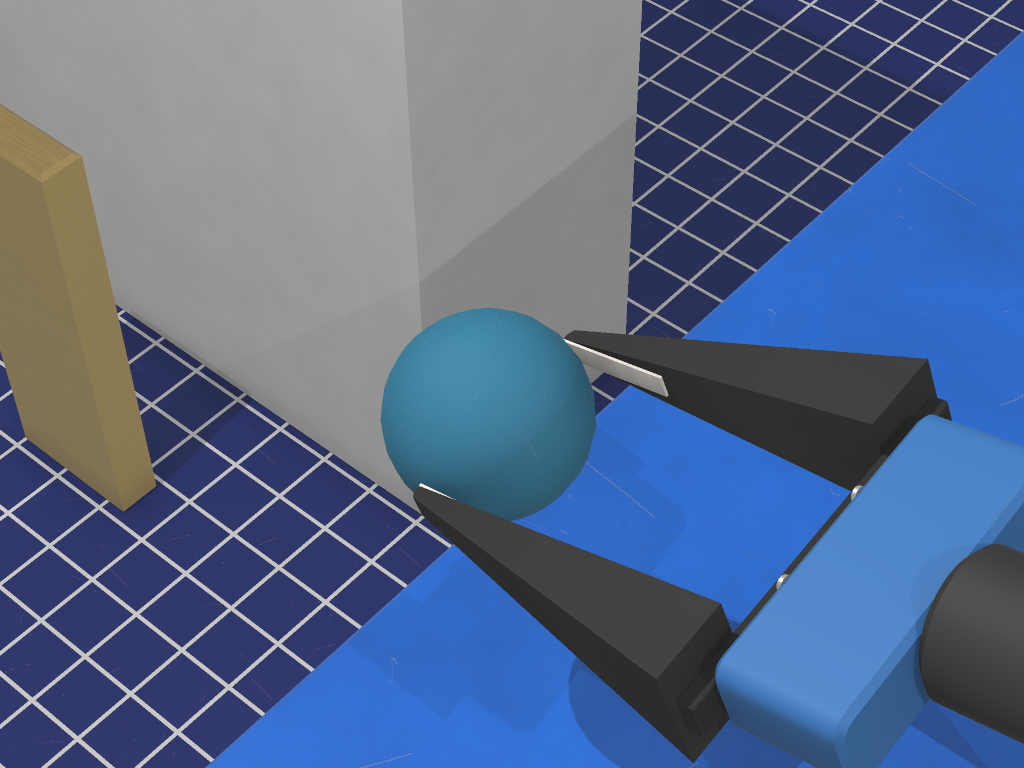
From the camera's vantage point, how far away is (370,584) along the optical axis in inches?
63.86

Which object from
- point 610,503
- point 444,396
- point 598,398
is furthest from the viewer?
point 598,398

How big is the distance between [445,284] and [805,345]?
725mm

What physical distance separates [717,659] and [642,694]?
0.074 feet

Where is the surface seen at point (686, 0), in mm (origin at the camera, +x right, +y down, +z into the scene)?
(197, -432, 2174)

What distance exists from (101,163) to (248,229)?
0.637 feet

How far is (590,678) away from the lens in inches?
26.38

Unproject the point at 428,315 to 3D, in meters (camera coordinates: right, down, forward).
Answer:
(-0.064, -0.053, 1.483)

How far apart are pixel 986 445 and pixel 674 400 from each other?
0.359 feet

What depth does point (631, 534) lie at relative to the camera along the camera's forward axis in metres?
0.713

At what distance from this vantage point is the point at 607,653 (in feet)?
1.656

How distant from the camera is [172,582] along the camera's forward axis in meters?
1.625

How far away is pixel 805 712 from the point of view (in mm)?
467

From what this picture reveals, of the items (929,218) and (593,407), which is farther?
(929,218)

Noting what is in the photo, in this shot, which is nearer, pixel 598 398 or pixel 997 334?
pixel 997 334

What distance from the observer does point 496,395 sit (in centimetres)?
56.6

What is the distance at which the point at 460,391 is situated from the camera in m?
0.567
